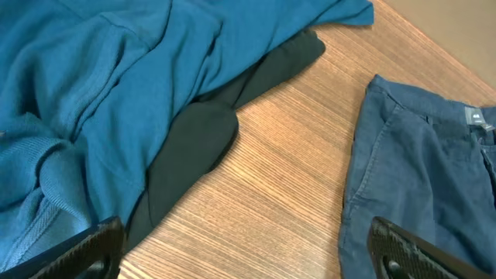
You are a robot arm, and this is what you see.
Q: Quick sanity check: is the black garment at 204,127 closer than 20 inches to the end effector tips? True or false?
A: True.
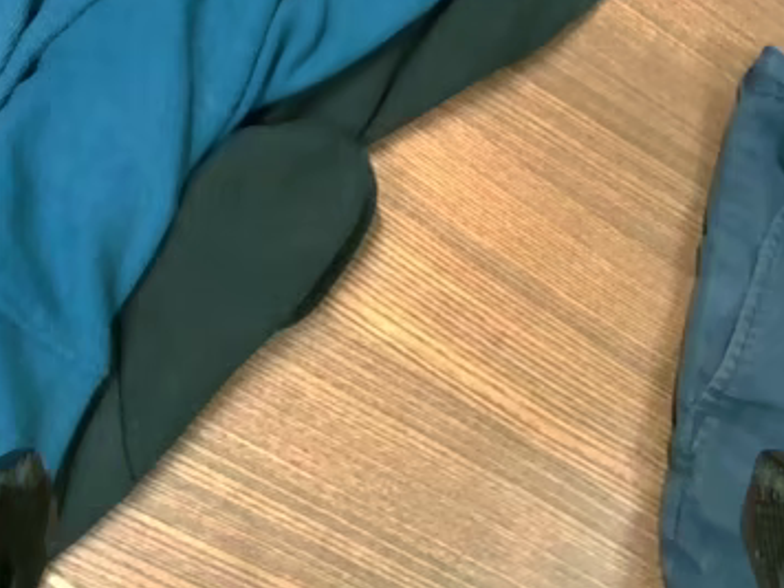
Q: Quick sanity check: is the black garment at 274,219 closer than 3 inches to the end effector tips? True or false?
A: False.
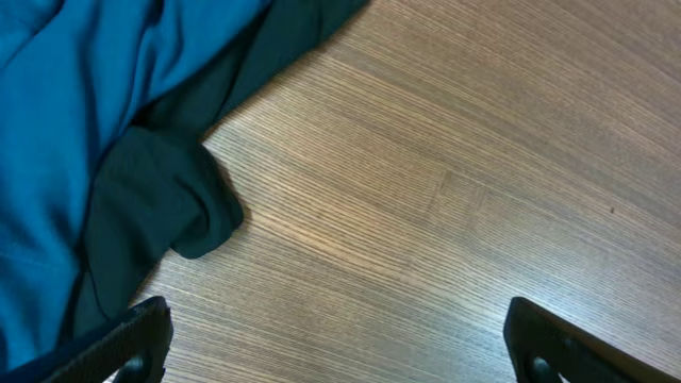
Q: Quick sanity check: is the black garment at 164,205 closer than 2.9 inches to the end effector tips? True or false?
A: False.
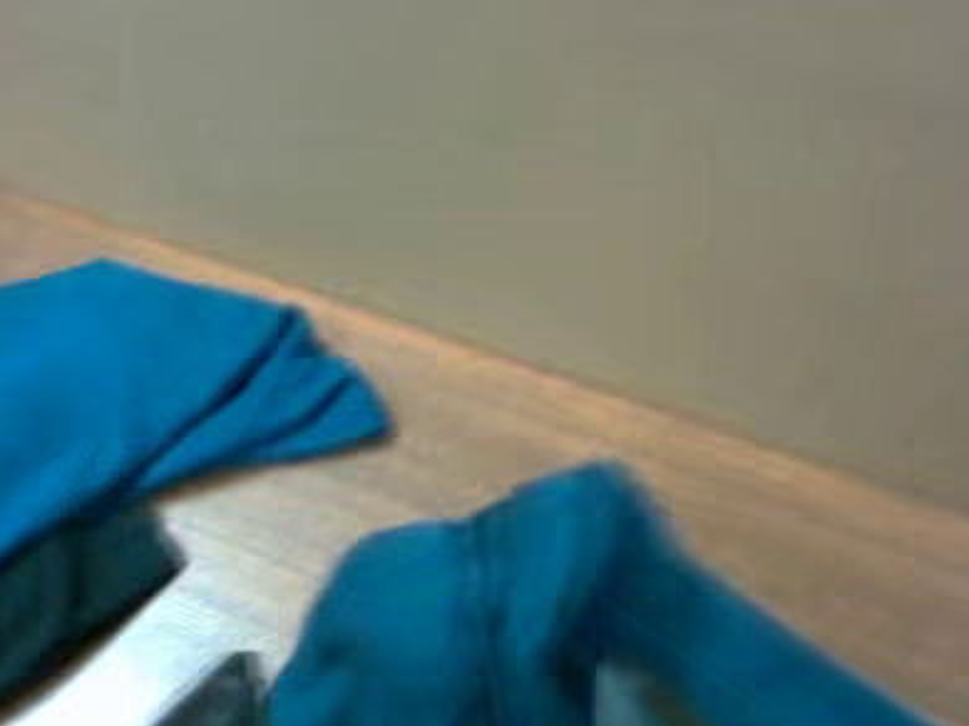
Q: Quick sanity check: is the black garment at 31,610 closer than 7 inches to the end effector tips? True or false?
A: False.
